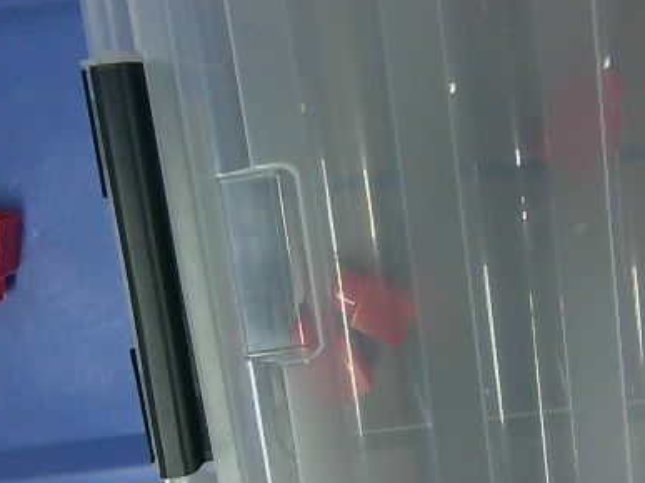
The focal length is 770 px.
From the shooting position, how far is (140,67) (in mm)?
317

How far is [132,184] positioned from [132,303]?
0.050 meters

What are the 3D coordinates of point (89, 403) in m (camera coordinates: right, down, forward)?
(-0.155, 0.108, 0.519)

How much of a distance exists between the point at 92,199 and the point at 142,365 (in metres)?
0.198

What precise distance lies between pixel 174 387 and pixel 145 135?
0.348ft

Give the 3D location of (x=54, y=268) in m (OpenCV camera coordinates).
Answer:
(-0.172, 0.018, 0.506)

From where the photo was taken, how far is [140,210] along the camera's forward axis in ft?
1.050

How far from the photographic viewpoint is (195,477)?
1.116 ft

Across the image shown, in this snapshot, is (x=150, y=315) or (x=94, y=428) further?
(x=94, y=428)

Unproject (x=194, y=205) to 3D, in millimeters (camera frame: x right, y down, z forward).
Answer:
(-55, -15, 336)

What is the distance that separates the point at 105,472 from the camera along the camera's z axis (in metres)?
0.508

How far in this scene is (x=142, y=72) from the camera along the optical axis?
317 mm

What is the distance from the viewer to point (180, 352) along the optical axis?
0.332m

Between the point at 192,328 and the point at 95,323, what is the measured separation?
19.8 centimetres

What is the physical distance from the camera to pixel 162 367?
0.329 meters

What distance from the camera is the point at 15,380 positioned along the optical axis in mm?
519

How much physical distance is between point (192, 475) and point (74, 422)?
21.4 centimetres

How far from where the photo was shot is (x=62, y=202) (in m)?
0.499

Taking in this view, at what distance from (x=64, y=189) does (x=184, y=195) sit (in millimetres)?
199
